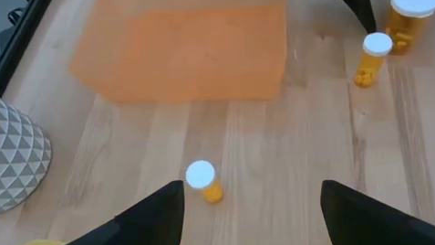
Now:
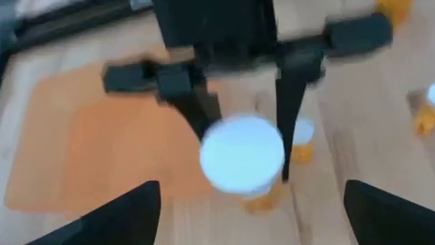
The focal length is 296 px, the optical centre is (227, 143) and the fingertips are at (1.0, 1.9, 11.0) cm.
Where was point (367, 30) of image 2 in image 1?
out of view
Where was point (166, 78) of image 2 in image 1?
out of view
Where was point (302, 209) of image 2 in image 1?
[358, 126]
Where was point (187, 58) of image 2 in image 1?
out of view
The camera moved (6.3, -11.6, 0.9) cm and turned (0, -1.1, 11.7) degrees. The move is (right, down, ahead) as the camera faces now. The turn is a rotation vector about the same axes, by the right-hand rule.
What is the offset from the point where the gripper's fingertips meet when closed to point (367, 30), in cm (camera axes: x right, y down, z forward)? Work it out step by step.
Same point in image 1: out of view, so can't triangulate
Estimated depth ≈ 15.8 cm
Right of the camera = (x - centre x) * depth / focal length = (367 - 227) * 15.8 / 296 = 7.5 cm
Down from the camera = (y - centre y) * depth / focal length = (30 - 143) * 15.8 / 296 = -6.0 cm
From the fingertips = (right, down, depth) - fingertips = (7.5, -6.0, 15.8) - (1.0, 1.9, 11.0) = (6.5, -7.9, 4.8) cm
If I closed now, would that point be between the fingertips? no
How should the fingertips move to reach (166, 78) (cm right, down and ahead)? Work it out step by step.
Same point in image 1: out of view, so can't triangulate
Estimated depth ≈ 18.7 cm
Right of the camera = (x - centre x) * depth / focal length = (166 - 227) * 18.7 / 296 = -3.9 cm
Down from the camera = (y - centre y) * depth / focal length = (78 - 143) * 18.7 / 296 = -4.1 cm
From the fingertips = (right, down, depth) - fingertips = (-3.9, -4.1, 18.7) - (1.0, 1.9, 11.0) = (-4.9, -6.0, 7.7) cm
If I closed now, would that point be between the fingertips? no
